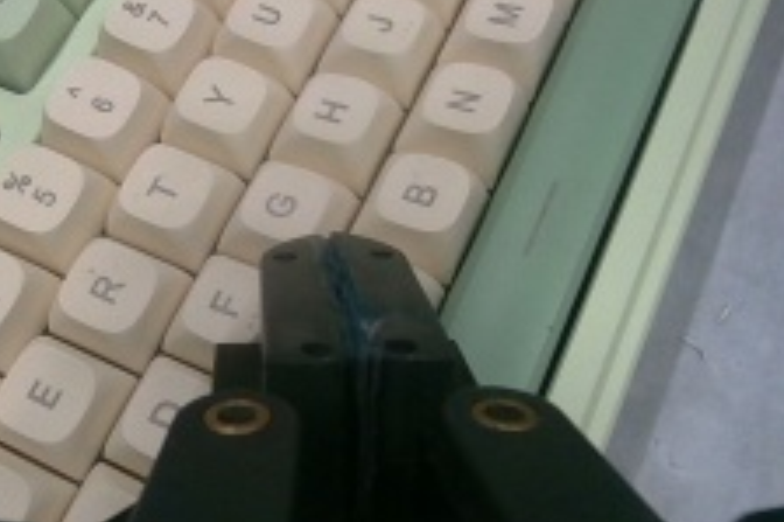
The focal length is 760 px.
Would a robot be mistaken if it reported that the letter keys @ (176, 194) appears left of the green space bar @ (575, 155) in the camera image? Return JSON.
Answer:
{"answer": "no"}
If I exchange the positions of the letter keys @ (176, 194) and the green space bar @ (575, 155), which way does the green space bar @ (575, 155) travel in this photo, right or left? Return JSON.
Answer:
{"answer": "left"}
